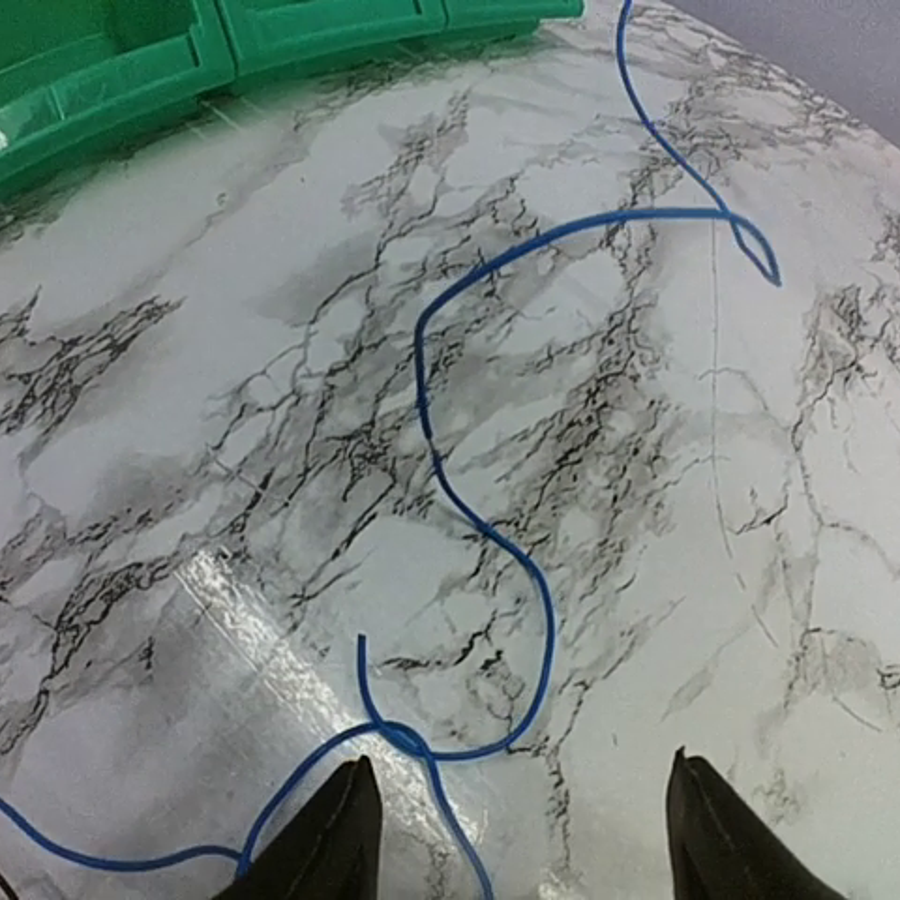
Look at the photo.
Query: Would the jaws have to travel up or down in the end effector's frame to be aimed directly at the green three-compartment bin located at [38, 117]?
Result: up
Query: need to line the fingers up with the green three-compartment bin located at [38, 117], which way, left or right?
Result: left
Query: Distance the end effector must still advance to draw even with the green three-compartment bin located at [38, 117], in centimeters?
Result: 14.0 cm
